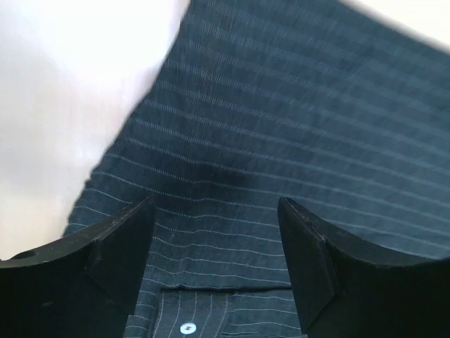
Tell me the sideways distance I'd have to cover to line up with the striped cloth located at <281, 119>.
A: 3.9 centimeters to the left
B: 3.9 centimeters to the right
B

Estimate the camera's range to the striped cloth located at <281, 119>.
A: 16.6 centimeters
B: 23.9 centimeters
C: 49.5 centimeters
D: 34.4 centimeters
A

